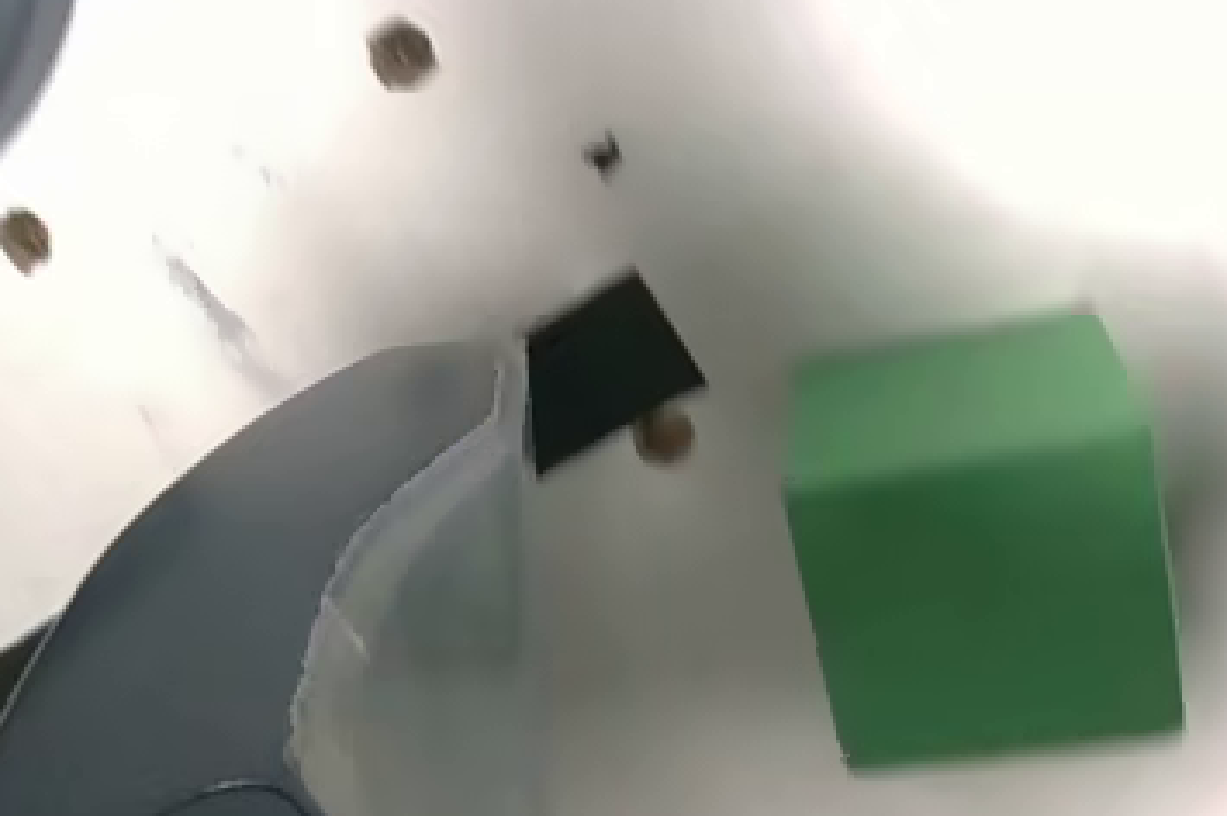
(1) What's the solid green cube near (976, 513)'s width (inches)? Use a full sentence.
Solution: The width across the solid green cube near (976, 513) works out to 1.5 inches.
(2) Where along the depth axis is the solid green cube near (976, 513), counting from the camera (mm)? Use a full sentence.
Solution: In camera coordinates, the solid green cube near (976, 513) has a depth of 147 millimetres.
